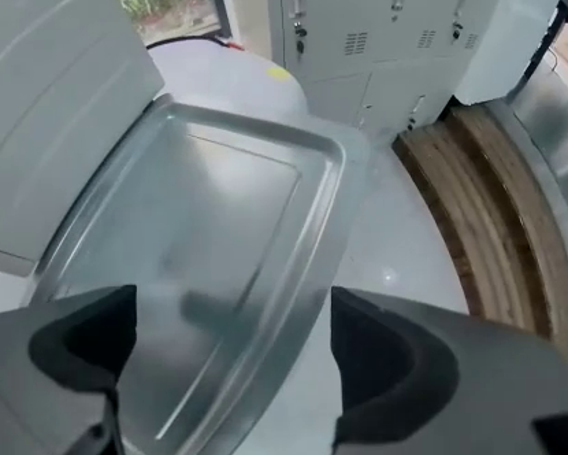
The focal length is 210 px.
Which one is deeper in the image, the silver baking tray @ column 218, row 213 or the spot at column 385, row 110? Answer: the spot at column 385, row 110
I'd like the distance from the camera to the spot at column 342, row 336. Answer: 80 millimeters
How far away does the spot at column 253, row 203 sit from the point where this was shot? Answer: 154 millimeters
